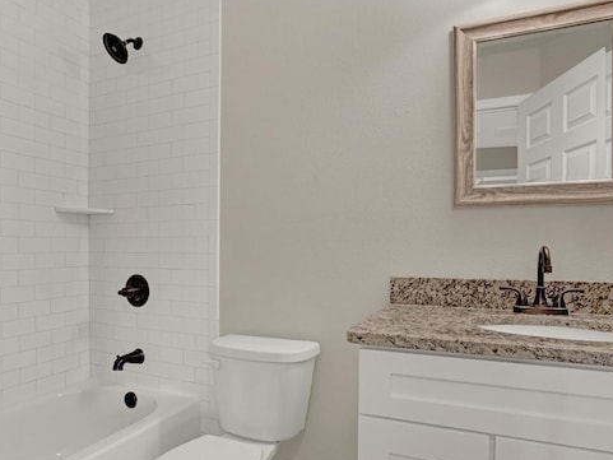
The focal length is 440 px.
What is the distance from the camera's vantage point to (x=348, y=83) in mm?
1820

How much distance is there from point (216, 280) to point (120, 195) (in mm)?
731

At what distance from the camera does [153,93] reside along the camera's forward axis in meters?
2.22

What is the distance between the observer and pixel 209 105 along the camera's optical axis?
2084 millimetres

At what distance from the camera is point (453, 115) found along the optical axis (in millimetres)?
1649

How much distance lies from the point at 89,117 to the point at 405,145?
67.6 inches

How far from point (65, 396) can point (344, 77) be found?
197cm

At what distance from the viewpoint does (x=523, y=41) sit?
157 centimetres

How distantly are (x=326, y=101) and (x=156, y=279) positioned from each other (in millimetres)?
1186

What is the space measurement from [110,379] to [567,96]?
2.40 metres

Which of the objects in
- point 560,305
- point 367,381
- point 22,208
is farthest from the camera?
point 22,208

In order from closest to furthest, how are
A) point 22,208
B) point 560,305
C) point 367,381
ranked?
point 367,381
point 560,305
point 22,208

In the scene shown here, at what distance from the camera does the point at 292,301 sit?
6.18ft

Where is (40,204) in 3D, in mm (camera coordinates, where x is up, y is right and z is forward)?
(123, -1299, 2153)

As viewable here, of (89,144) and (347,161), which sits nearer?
(347,161)

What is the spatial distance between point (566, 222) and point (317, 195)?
0.90m

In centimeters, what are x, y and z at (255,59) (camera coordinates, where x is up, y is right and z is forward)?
(76, -23, 200)

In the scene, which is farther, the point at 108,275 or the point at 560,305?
the point at 108,275

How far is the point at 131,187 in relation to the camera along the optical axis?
2.26m

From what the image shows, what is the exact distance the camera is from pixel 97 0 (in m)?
2.39

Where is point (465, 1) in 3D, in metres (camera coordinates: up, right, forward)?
(0.82, 0.58, 1.65)

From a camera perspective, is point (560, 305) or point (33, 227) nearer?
point (560, 305)

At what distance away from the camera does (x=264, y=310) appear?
6.36 feet
